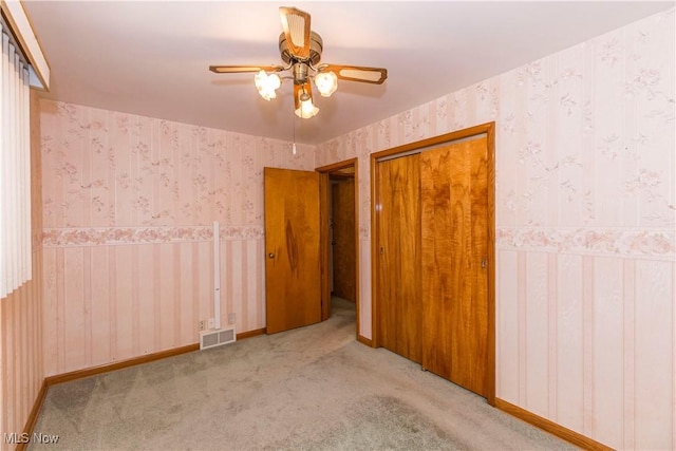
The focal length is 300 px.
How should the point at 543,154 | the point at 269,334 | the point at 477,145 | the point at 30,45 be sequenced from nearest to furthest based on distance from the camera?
the point at 30,45, the point at 543,154, the point at 477,145, the point at 269,334

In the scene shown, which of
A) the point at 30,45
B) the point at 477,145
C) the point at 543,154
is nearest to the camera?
the point at 30,45

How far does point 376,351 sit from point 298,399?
1079mm

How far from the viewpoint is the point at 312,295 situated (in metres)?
3.85

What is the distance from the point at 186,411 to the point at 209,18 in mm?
2425

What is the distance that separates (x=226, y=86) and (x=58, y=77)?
1.12 metres

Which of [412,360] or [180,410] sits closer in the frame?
[180,410]

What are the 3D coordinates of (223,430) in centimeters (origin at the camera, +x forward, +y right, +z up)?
(191, -72, -129)

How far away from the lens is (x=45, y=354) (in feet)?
8.11

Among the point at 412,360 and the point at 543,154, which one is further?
the point at 412,360

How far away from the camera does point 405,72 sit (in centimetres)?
207

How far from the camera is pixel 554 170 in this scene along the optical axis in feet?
6.08

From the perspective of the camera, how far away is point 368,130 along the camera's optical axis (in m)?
3.19

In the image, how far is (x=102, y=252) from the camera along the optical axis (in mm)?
2705

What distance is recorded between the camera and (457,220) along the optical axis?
236 cm

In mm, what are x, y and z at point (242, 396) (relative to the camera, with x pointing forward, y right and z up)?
(2277, -716, -1282)

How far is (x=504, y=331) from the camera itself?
211 centimetres

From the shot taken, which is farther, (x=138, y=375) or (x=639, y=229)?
(x=138, y=375)

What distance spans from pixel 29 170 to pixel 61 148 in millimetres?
1123

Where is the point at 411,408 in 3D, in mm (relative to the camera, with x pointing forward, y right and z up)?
(2117, 511, -1273)

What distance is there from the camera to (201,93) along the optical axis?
235 centimetres

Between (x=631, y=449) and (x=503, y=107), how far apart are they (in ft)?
6.84

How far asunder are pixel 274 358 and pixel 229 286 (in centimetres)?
96
